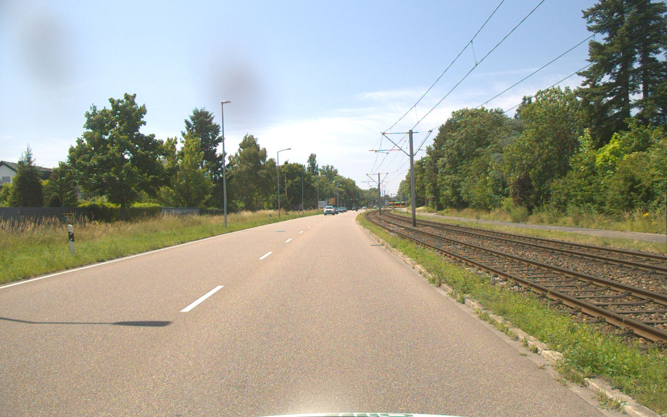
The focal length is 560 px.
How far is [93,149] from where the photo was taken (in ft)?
133

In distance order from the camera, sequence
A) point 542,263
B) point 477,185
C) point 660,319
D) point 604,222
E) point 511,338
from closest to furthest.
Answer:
point 511,338 < point 660,319 < point 542,263 < point 604,222 < point 477,185

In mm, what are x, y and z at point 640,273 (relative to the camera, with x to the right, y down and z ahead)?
(6744, 1453, 12557)

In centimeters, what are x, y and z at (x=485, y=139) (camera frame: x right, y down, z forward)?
(2047, -872, 7837)

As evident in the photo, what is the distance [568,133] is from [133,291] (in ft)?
152

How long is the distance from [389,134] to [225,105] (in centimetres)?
1350

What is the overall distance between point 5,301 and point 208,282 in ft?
12.4

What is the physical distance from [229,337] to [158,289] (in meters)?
4.61

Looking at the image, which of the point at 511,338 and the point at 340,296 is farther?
the point at 340,296

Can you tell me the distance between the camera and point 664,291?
10.1 meters

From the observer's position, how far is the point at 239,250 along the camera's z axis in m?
21.7

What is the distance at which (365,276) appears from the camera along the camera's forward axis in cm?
1344

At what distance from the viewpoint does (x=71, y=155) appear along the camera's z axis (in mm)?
42149

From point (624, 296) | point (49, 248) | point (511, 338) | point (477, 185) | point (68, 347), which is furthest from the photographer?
point (477, 185)

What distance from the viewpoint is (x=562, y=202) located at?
42.2 meters

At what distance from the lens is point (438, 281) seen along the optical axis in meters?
11.5

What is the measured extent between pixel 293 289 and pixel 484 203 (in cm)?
5652

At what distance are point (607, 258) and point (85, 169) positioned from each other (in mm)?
34319

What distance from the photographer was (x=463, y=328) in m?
7.37

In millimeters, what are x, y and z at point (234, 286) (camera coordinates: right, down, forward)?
(-2079, 1555, 11185)

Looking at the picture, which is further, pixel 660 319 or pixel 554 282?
pixel 554 282

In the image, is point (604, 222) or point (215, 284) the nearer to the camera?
point (215, 284)

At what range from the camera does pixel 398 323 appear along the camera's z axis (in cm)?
780
